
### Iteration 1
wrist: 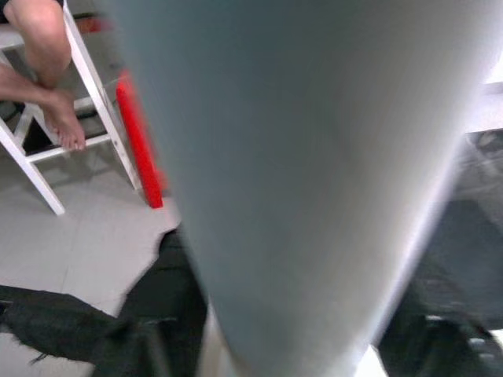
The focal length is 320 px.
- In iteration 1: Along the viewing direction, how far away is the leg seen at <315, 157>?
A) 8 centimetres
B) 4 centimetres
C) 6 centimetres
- B
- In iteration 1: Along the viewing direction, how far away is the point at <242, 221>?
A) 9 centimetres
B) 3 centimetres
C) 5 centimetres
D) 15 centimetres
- C

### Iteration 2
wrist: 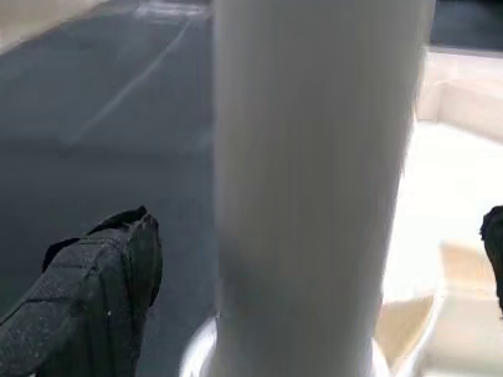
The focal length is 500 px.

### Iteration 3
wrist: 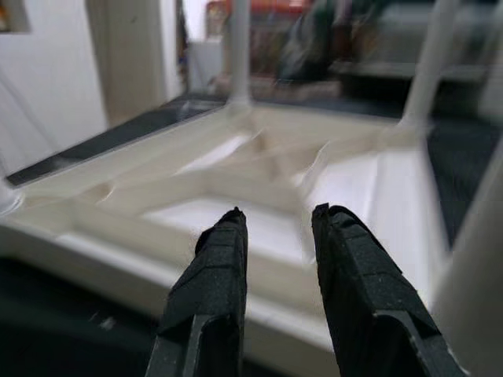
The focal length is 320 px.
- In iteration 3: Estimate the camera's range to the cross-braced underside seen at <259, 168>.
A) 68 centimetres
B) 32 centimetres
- B
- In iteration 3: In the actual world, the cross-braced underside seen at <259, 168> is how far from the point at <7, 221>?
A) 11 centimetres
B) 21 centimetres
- B
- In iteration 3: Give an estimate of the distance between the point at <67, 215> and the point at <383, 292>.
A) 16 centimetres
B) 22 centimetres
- B
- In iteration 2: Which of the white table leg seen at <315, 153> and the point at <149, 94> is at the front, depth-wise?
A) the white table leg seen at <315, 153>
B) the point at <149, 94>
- A
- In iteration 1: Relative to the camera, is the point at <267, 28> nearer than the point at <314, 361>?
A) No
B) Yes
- B
